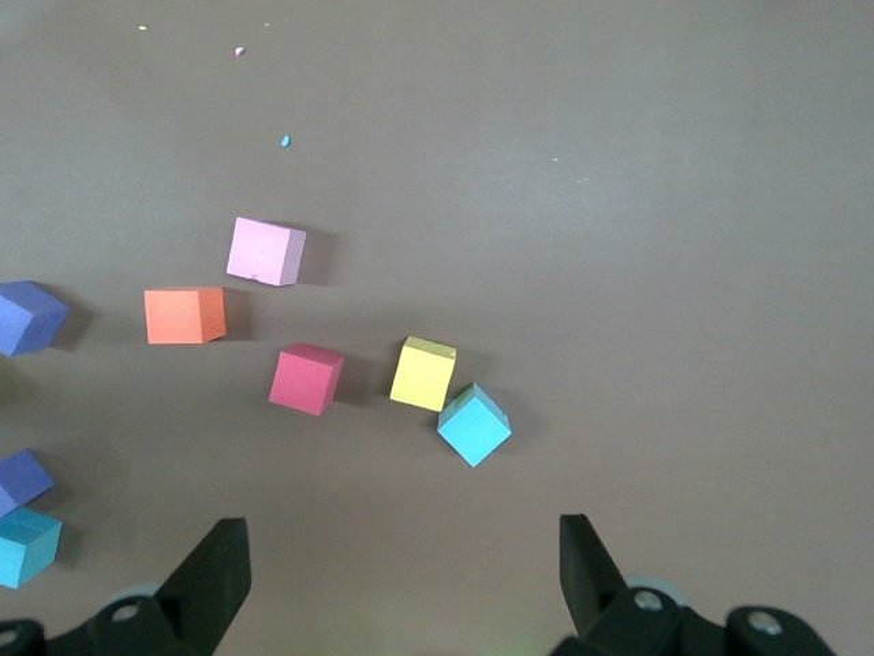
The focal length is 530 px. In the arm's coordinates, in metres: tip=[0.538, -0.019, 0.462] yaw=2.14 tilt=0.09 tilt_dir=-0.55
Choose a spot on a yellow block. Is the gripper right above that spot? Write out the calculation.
Yellow block: at (426, 365)
Spot straight below the gripper: (457, 320)
Error right in the picture ≈ -0.032 m
Error up in the picture ≈ -0.040 m
Picture right, in the arm's axes = (cos(yaw), sin(yaw)) = (cos(2.14), sin(2.14)) = (-0.539, 0.842)
Picture up, in the arm's axes = (-sin(yaw), cos(yaw)) = (-0.842, -0.539)
Move = error right × picture right + error up × picture up = -0.032 × (-0.539, 0.842) + (-0.040) × (-0.842, -0.539) = (0.051, -0.005) m
New position = tip + move = (0.538, -0.019) + (0.051, -0.005) = (0.589, -0.024) m
Distance to move = √(0.051² + (-0.005)²) = 0.051 m
Lined up (within 0.02 m)? 0.051 ≥ 0.02, so no
